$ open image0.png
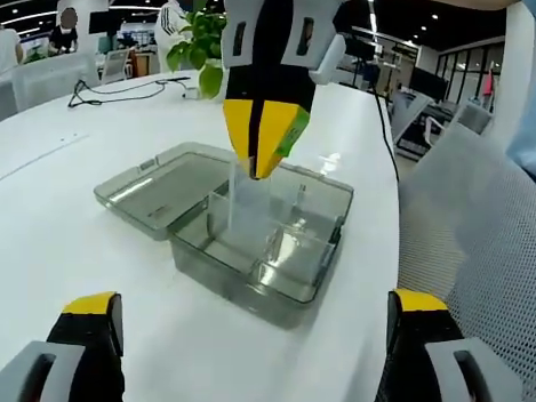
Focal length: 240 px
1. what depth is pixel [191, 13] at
The depth at pixel [191, 13] is 54.8 centimeters.
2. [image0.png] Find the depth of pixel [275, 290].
Pixel [275, 290] lies at roughly 14.0 centimeters from the camera.
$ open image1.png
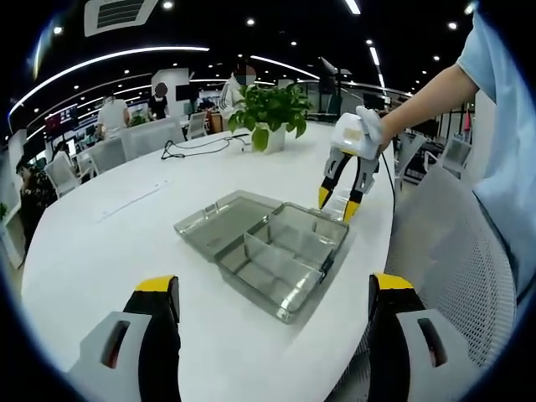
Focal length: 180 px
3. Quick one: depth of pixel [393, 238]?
The distance from the camera to pixel [393, 238] is 29.4 centimeters.
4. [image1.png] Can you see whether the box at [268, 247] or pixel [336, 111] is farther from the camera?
Comparing pixel [336, 111] and the box at [268, 247], the more distant object is pixel [336, 111].
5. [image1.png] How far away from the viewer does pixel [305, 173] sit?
Seen from the camera, pixel [305, 173] lies at a depth of 53.0 centimeters.
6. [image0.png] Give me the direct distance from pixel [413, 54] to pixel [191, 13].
Pixel [413, 54] and pixel [191, 13] are 617.3 centimeters apart.
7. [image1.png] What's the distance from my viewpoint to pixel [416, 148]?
From where the picture was taken, pixel [416, 148] is about 93.9 centimeters away.
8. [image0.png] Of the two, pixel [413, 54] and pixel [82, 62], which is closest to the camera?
Between pixel [413, 54] and pixel [82, 62], the one closer to the camera is pixel [82, 62].
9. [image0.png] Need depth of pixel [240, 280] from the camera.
Pixel [240, 280] lies at roughly 14.7 centimeters from the camera.
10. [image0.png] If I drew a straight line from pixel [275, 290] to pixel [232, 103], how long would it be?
A string stretched from pixel [275, 290] to pixel [232, 103] would measure 11.6 centimeters.
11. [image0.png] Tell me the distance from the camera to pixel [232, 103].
In camera coordinates, pixel [232, 103] has a depth of 13.5 centimeters.
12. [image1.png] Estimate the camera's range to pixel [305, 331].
The z-distance from the camera to pixel [305, 331] is 15.4 centimeters.
